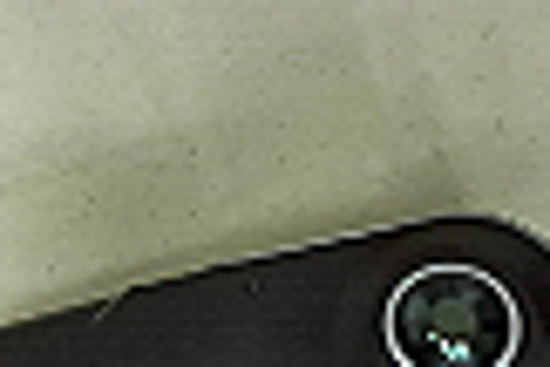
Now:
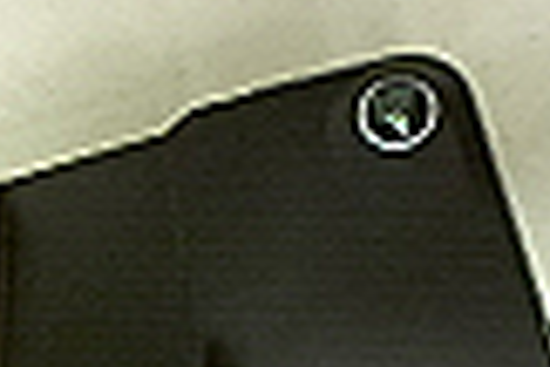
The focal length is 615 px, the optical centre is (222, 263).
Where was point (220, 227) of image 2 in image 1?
out of view
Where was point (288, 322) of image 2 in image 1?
out of view
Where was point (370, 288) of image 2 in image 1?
out of view
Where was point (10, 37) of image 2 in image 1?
out of view
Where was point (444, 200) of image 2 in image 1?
out of view
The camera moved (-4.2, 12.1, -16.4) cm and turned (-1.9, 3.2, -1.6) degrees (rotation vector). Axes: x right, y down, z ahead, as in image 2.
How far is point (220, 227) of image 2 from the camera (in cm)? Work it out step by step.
In image 1: out of view, so can't triangulate
Depth ≈ 44.5 cm
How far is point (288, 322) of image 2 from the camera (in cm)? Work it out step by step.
In image 1: out of view, so can't triangulate
Depth ≈ 41.8 cm
